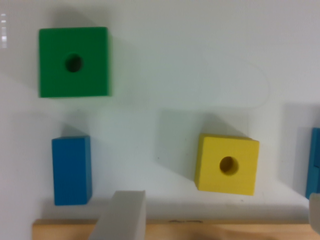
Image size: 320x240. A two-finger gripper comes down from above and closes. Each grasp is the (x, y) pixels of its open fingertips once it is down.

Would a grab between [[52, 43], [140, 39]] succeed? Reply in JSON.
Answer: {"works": false, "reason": "finger_hits_object"}

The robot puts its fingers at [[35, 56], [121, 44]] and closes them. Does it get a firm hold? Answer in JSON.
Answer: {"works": true}

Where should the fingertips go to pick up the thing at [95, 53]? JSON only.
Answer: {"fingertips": [[34, 65], [122, 65]]}

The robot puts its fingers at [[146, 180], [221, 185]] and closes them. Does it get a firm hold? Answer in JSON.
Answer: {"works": false, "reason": "finger_hits_object"}

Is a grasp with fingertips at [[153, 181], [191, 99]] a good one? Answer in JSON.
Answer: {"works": false, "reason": "misses"}

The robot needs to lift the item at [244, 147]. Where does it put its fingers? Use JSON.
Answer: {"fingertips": [[185, 157], [260, 165]]}

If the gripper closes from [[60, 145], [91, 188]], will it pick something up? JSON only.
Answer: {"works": false, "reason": "too_narrow"}

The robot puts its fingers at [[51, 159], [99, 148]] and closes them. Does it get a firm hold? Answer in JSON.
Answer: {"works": true}

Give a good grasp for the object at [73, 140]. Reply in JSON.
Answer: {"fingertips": [[48, 168], [102, 166]]}

